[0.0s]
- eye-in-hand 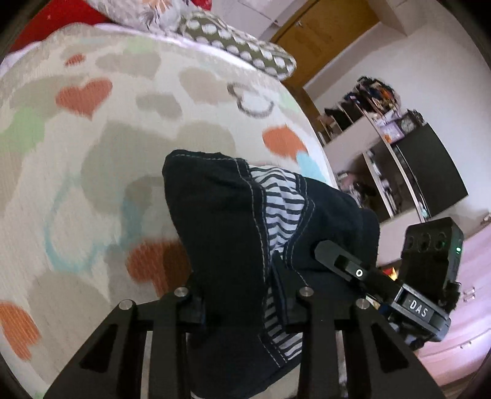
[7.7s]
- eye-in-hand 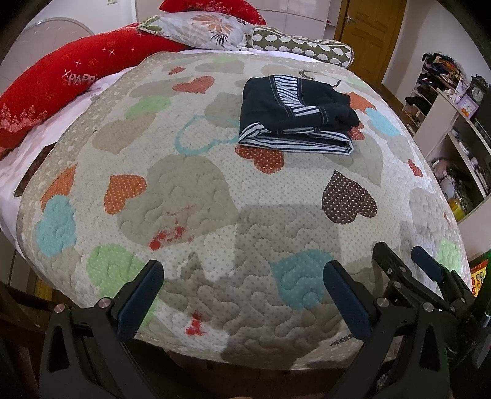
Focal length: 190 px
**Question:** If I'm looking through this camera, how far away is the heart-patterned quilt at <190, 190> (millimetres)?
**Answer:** 188 mm

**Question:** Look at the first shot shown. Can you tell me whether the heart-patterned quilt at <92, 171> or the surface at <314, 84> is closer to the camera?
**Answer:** the heart-patterned quilt at <92, 171>

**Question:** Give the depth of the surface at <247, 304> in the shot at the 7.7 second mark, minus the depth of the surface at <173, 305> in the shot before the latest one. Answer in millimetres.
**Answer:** 73 mm

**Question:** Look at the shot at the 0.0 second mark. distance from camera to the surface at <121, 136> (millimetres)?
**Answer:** 167 mm

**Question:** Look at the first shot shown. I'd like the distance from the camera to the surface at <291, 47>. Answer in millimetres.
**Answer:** 1837 mm

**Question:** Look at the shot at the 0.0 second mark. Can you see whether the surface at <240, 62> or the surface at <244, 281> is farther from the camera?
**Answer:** the surface at <240, 62>

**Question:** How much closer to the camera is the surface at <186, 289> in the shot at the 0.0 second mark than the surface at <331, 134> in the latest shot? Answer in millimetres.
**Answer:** 133 mm

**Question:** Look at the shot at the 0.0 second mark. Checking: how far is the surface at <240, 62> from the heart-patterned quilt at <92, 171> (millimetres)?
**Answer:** 524 mm

